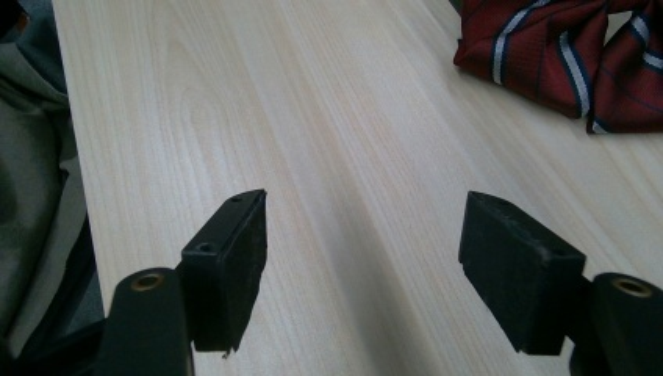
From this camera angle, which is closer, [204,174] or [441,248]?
[441,248]

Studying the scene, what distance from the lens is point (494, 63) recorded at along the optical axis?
16.4cm

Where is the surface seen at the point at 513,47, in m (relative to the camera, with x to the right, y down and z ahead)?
(0.085, -0.065, 0.158)

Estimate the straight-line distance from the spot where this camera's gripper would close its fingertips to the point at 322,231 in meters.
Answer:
0.05

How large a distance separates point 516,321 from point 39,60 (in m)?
0.37

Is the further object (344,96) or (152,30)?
(152,30)

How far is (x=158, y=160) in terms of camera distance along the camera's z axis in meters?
0.18

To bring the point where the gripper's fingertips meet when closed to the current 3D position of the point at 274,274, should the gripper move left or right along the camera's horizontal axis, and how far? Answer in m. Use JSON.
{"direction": "left", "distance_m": 0.035}

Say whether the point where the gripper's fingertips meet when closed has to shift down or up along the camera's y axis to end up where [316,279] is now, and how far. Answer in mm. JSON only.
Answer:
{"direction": "down", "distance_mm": 36}

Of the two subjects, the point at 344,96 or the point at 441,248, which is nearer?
the point at 441,248

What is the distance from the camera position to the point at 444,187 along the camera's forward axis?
16.4 centimetres

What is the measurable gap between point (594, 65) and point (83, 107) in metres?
0.27

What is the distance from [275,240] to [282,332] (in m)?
0.04

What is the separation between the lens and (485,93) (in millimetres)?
177

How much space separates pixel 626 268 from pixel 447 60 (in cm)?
12.9

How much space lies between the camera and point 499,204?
8.7cm

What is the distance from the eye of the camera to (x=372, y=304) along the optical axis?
15.1 centimetres

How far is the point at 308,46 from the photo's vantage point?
0.646 ft

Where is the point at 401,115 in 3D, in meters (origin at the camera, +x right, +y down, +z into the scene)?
(0.037, -0.038, 0.178)

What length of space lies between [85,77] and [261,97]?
0.376 feet

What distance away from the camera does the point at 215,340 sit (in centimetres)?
7.2

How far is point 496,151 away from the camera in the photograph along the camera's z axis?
0.17 metres

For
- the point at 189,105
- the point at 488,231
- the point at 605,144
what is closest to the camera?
the point at 488,231

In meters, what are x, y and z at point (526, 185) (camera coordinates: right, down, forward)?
(0.093, -0.001, 0.161)

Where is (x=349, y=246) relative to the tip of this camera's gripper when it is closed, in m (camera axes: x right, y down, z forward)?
(0.000, 0.021, 0.048)

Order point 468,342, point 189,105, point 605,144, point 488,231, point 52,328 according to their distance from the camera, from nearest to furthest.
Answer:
point 488,231 < point 468,342 < point 605,144 < point 189,105 < point 52,328

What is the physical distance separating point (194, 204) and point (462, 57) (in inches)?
6.11
